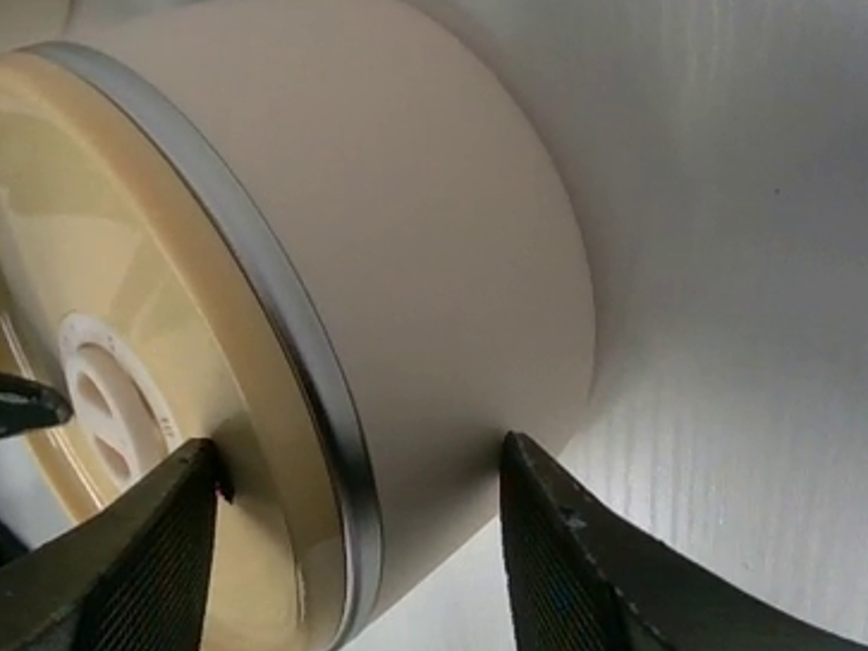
<question>Is a left pan the correct fix for the tan lid being off-centre?</question>
<answer>yes</answer>
<question>Which direction, left or right, would a camera pan that heads away from the tan lid?</question>
<answer>right</answer>
